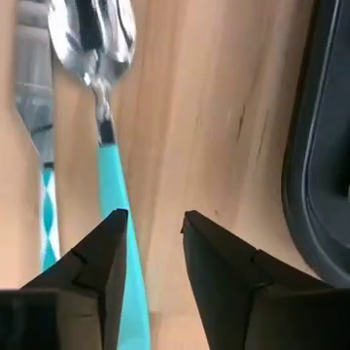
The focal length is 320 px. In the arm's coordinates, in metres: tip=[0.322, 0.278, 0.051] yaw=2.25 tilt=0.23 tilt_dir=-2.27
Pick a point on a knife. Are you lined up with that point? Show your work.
Knife: at (38, 146)
Going straight down, the gripper lands at: (155, 194)
Offset right in the picture ≈ -0.060 m
Offset up in the picture ≈ 0.026 m
Picture right, in the arm's axes = (cos(yaw), sin(yaw)) = (cos(2.25), sin(2.25)) = (-0.628, 0.778)
Picture up, in the arm's axes = (-sin(yaw), cos(yaw)) = (-0.778, -0.628)
Move = offset right · picture right + offset up · picture up = -0.060 · (-0.628, 0.778) + 0.026 · (-0.778, -0.628) = (0.017, -0.063) m
Goal = tip + move = (0.322, 0.278) + (0.017, -0.063) = (0.339, 0.215) m
Distance to move = √(0.017² + (-0.063)²) = 0.065 m
Lined up (within 0.02 m)? 0.065 ≥ 0.02, so no
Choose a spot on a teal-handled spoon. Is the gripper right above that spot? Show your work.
Teal-handled spoon: at (105, 116)
Going straight down, the gripper lands at: (155, 194)
Offset right in the picture ≈ -0.026 m
Offset up in the picture ≈ 0.041 m
Picture right, in the arm's axes = (cos(yaw), sin(yaw)) = (cos(2.25), sin(2.25)) = (-0.628, 0.778)
Picture up, in the arm's axes = (-sin(yaw), cos(yaw)) = (-0.778, -0.628)
Move = offset right · picture right + offset up · picture up = -0.026 · (-0.628, 0.778) + 0.041 · (-0.778, -0.628) = (-0.016, -0.046) m
Goal = tip + move = (0.322, 0.278) + (-0.016, -0.046) = (0.306, 0.232) m
Distance to move = √((-0.016)² + (-0.046)²) = 0.049 m
Lined up (within 0.02 m)? 0.049 ≥ 0.02, so no
